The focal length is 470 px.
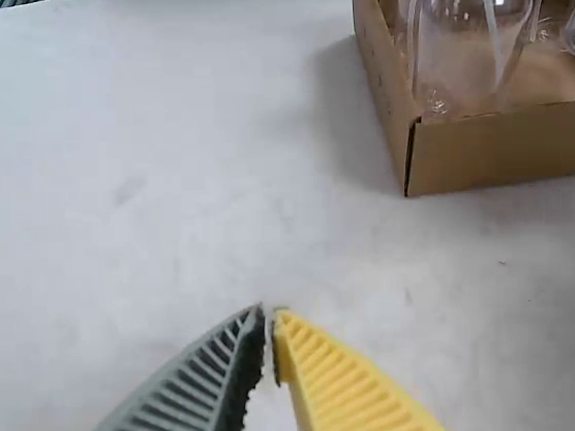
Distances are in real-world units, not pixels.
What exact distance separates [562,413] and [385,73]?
6.92 inches

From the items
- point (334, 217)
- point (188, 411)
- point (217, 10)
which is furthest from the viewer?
point (217, 10)

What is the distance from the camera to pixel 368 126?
0.28 metres

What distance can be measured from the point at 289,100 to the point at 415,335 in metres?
0.17

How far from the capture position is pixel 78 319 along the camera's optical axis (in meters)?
0.22

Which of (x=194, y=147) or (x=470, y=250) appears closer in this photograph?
(x=470, y=250)

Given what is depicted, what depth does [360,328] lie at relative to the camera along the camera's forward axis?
8.18 inches

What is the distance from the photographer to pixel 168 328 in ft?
0.71

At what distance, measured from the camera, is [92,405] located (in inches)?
7.86

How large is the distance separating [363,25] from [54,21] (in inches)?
10.54

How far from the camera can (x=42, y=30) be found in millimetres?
392

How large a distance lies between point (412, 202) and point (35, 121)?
0.25 meters

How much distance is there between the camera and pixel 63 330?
0.729 feet

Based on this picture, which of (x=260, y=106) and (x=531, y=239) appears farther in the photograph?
(x=260, y=106)

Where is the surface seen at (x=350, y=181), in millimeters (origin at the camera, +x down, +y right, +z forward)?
(-19, 35, 258)

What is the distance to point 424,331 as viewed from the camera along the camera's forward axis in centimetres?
20.2

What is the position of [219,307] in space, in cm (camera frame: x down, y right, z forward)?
(4.3, -3.2, 22.0)
